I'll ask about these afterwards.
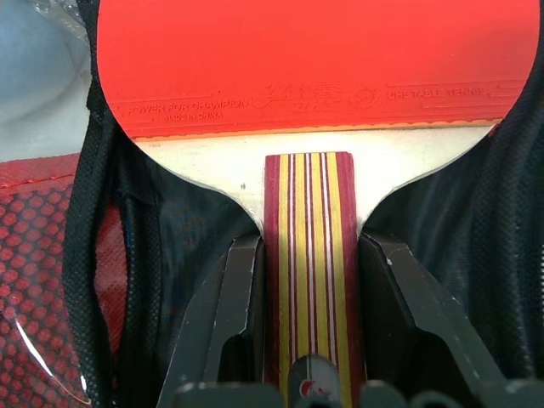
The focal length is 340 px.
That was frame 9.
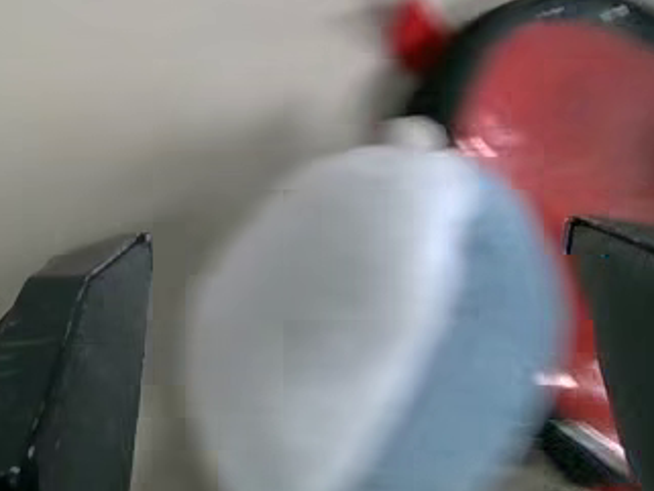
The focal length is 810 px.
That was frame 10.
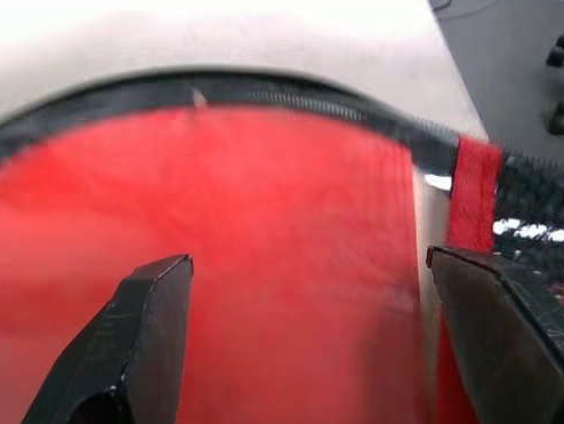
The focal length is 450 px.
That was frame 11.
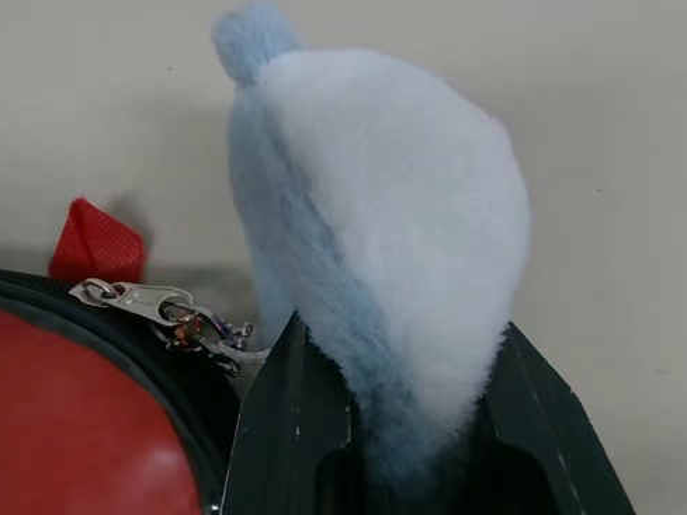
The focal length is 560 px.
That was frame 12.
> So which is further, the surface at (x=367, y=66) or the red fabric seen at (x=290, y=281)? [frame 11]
surface at (x=367, y=66)
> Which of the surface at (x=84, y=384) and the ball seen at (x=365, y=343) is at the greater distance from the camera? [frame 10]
ball seen at (x=365, y=343)
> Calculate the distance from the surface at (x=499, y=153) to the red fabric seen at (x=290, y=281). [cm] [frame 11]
7.5
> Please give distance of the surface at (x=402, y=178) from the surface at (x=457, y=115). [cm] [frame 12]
1.1
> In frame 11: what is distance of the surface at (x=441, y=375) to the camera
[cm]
10.7
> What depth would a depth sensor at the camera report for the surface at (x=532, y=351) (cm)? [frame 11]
6.7
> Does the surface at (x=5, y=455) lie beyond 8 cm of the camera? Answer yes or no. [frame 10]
no
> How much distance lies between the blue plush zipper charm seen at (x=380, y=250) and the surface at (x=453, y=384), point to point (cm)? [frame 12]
1.7
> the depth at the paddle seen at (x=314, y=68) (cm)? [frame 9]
9.9
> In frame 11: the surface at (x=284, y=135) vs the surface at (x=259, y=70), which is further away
surface at (x=259, y=70)
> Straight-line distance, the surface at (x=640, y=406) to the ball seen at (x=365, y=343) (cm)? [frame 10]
5.3
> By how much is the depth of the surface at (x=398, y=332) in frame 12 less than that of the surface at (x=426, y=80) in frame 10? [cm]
16.8
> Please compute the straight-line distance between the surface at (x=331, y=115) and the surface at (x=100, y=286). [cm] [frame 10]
14.2
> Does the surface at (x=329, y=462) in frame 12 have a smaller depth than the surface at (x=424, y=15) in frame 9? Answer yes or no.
yes
